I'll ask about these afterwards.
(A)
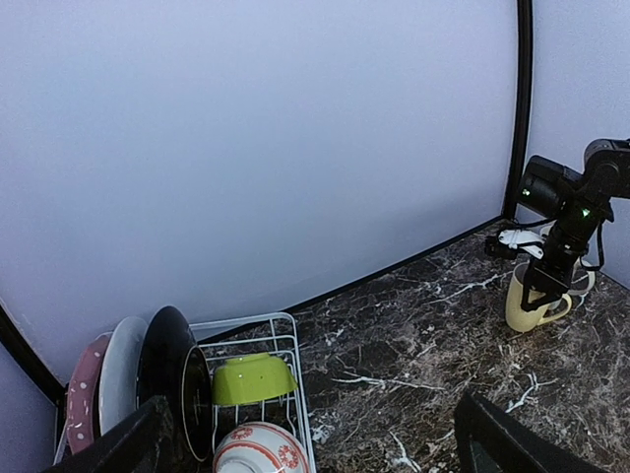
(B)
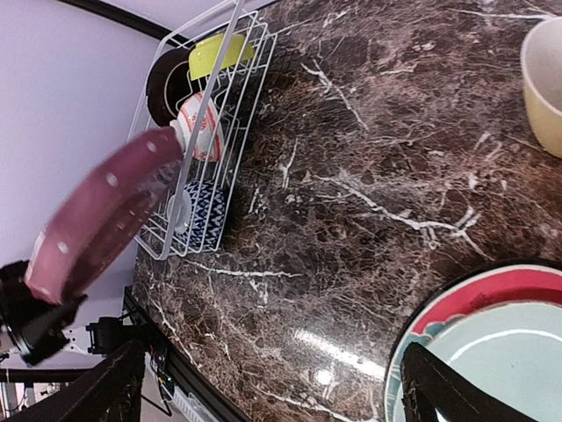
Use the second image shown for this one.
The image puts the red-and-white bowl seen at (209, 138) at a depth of 40.2 cm.
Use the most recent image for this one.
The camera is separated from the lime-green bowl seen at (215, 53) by 38.2 cm.
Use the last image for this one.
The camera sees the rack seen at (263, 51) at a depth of 48.1 cm.
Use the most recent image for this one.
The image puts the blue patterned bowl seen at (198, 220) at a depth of 42.5 cm.
